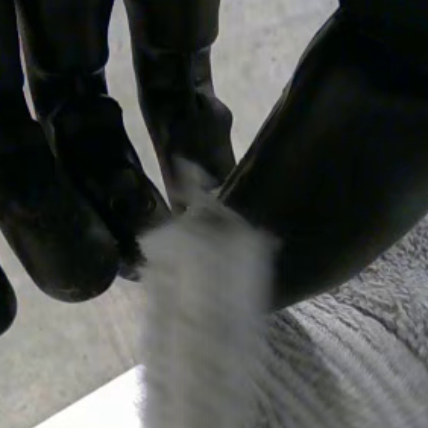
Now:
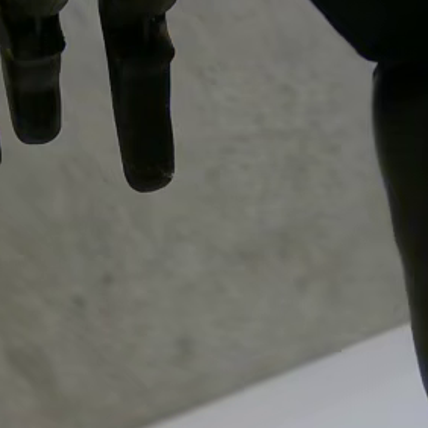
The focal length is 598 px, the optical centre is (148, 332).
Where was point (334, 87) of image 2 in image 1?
out of view
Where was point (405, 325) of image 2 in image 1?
out of view
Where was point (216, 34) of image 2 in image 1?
out of view
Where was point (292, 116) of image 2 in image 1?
out of view
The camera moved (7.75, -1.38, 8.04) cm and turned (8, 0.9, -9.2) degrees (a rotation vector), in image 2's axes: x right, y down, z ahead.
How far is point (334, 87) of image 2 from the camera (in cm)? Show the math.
Match in image 1: out of view, so can't triangulate
Depth by eye ≈ 81.7 cm
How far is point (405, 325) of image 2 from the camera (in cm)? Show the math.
Match in image 1: out of view, so can't triangulate
Depth by eye ≈ 88.0 cm
